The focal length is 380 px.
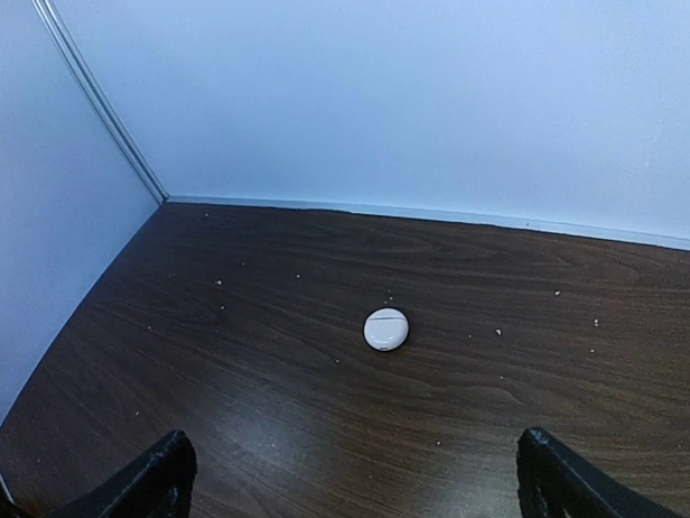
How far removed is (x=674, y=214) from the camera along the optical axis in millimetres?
358

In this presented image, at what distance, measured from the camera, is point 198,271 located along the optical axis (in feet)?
2.007

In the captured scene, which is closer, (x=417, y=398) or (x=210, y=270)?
(x=417, y=398)

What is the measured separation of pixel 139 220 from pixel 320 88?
615mm

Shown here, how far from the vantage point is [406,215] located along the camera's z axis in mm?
555

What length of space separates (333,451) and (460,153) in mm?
384

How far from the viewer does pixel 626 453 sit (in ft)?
0.824

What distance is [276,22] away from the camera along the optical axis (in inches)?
16.71

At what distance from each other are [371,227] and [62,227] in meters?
0.662

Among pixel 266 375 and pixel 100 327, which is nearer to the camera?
pixel 266 375

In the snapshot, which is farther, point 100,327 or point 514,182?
point 100,327

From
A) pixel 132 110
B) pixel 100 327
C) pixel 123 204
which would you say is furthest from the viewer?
pixel 123 204

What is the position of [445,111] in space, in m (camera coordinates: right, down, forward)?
(0.121, -0.179, 0.428)

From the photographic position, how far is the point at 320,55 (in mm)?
439

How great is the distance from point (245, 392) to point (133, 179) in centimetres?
66.0

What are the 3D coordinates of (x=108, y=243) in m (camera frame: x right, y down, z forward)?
(-0.555, -0.034, 0.772)

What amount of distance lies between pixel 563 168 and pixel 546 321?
7.39 inches

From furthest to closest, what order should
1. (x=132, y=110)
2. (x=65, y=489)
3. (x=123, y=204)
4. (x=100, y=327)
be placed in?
(x=123, y=204) > (x=132, y=110) > (x=100, y=327) > (x=65, y=489)

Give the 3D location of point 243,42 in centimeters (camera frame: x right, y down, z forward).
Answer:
(-14.4, -30.5, 46.4)

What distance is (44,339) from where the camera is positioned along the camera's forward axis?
63.5 cm

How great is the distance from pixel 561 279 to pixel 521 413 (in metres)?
0.173

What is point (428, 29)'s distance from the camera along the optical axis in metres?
0.359

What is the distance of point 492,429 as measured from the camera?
0.317 meters
